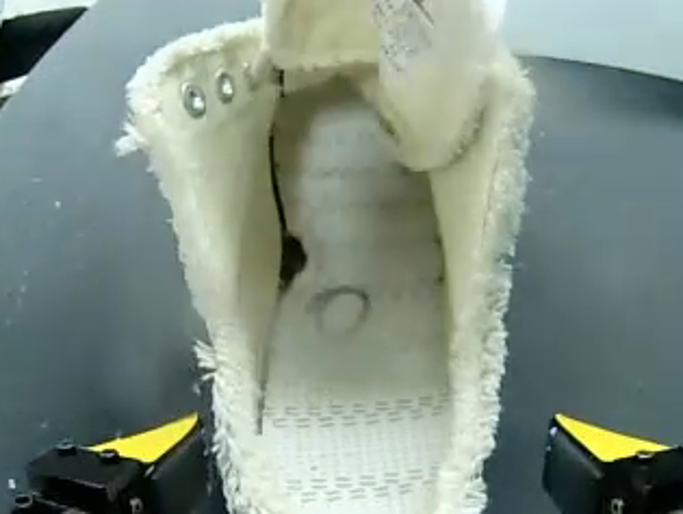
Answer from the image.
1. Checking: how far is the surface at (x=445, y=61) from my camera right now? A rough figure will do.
5 inches
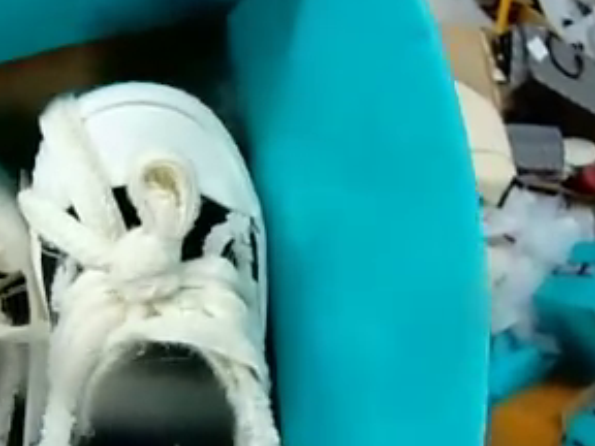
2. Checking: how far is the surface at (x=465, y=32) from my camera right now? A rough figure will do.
53 inches
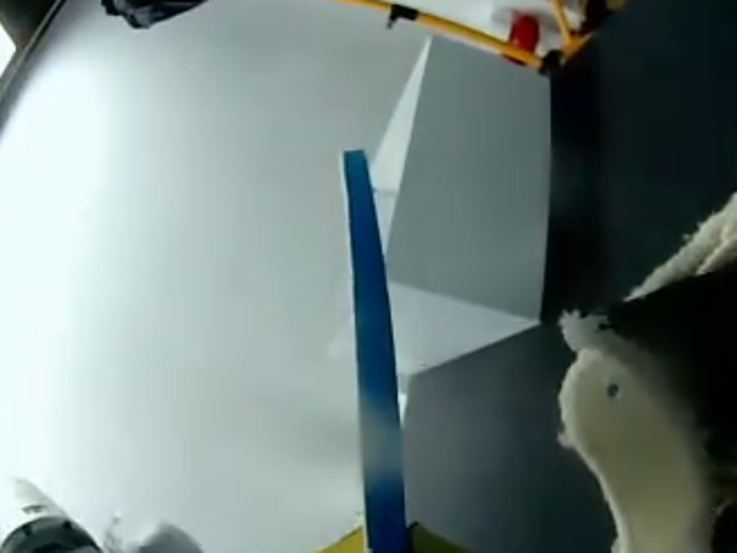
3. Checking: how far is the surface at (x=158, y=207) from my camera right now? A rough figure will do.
64 inches
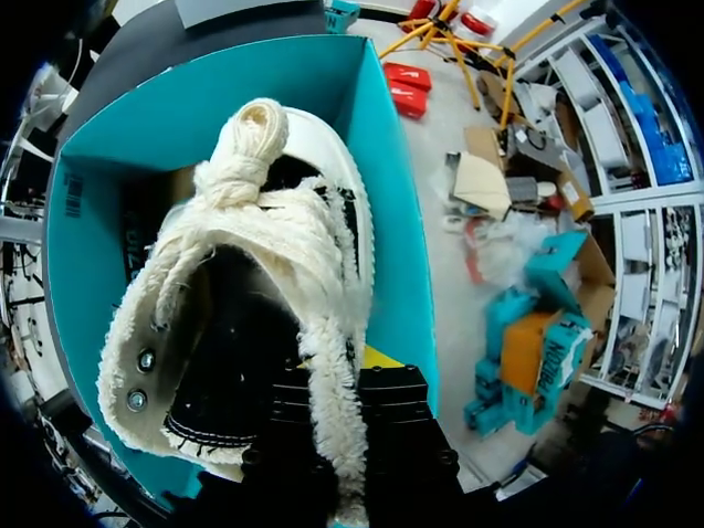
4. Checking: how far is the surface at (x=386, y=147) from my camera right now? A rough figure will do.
5 inches
